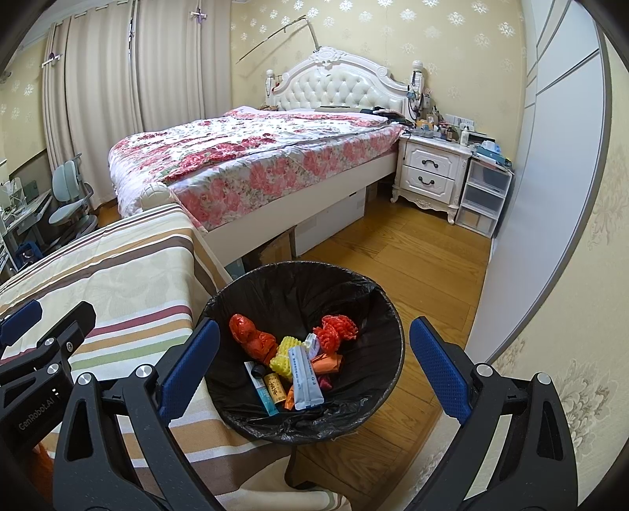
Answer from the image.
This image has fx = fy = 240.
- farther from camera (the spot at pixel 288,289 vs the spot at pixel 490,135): The spot at pixel 490,135
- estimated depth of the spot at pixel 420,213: 5.5 ft
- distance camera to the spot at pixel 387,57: 5.0 ft
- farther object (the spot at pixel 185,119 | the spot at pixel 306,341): The spot at pixel 185,119
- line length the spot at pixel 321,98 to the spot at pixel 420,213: 4.9 ft
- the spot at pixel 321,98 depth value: 6.8 ft
